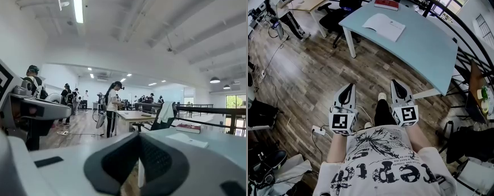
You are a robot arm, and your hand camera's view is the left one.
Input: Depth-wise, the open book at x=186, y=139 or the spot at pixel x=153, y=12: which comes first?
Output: The open book at x=186, y=139
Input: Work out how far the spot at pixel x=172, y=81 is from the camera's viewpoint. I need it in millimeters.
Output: About 3850 mm
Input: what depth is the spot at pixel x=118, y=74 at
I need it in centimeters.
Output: About 544.3 cm
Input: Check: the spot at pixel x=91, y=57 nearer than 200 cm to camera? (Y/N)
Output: N
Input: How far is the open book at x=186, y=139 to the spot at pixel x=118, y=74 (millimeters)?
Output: About 5299 mm
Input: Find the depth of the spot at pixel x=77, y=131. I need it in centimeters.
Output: About 259.6 cm
